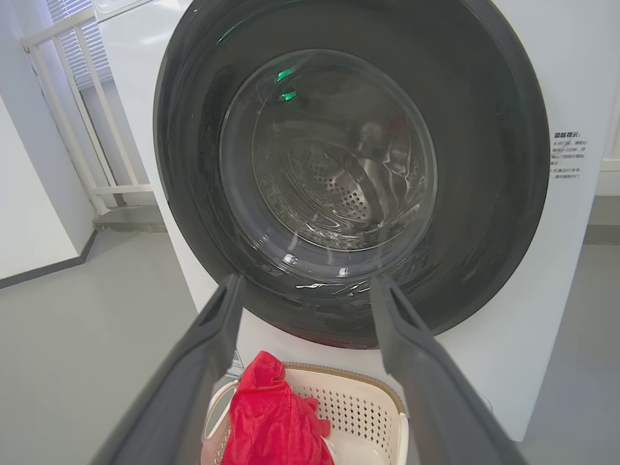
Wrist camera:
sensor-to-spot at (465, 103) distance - 0.282 meters
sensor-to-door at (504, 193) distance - 0.297 meters
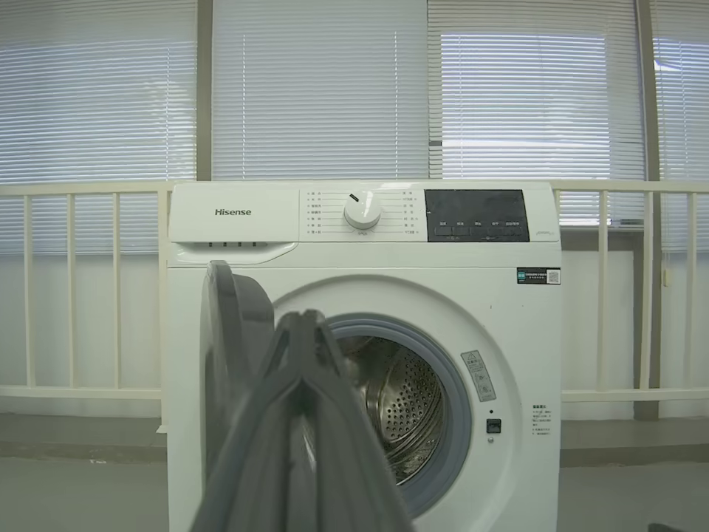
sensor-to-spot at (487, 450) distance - 0.563 meters
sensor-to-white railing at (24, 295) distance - 1.124 meters
